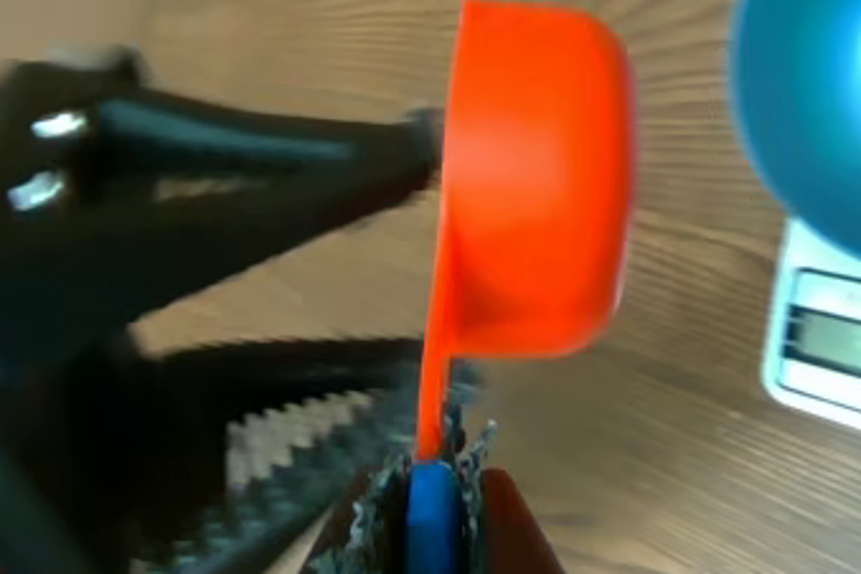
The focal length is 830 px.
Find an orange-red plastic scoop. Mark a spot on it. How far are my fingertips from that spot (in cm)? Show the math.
Where the fingertips would meet: pixel (456, 509), depth ~ 9.5 cm
Orange-red plastic scoop: pixel (542, 92), depth ~ 10.8 cm
Forward = object depth - fingertip depth = 10.8 - 9.5 = 1.3 cm
Right of the fingertips ~ 1.1 cm
Down from the fingertips ~ -5.0 cm
Total distance = sqrt(forward**2 + right**2 + down**2) = sqrt(1.3**2 + 1.1**2 + (-5.0)**2) = 5.3 cm
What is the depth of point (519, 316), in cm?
11.1
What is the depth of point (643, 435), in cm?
42.5
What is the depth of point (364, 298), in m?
0.584
